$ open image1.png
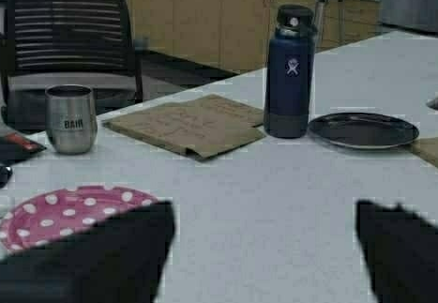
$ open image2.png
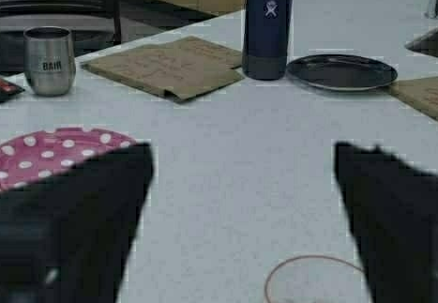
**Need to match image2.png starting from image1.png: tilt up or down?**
down

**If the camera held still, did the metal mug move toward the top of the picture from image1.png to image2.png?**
yes

